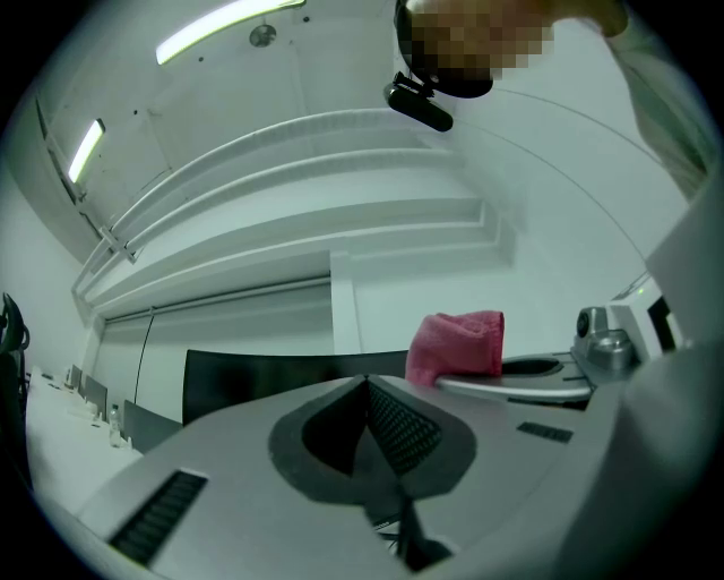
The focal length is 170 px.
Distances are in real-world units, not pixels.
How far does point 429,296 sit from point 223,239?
1.210 meters

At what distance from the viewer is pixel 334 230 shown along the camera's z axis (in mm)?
930

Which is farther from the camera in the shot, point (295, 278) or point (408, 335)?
point (295, 278)

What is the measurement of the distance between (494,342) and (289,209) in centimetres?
107.2

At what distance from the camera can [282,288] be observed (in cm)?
97.2

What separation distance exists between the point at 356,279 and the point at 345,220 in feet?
1.280

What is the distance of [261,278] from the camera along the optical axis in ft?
3.055

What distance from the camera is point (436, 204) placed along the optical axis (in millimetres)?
898

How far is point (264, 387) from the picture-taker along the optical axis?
0.226 metres

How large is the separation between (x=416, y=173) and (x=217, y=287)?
1.557 meters

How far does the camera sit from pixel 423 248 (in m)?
0.833

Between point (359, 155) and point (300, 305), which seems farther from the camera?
point (300, 305)

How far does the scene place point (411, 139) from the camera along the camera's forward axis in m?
1.398

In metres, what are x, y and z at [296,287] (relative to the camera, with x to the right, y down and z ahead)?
(-0.392, -0.024, 0.977)

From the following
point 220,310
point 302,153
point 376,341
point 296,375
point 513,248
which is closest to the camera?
point 296,375

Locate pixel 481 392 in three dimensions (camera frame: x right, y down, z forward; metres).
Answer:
(0.069, 0.059, 0.080)

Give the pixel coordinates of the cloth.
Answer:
(458, 346)

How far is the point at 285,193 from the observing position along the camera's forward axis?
990 millimetres
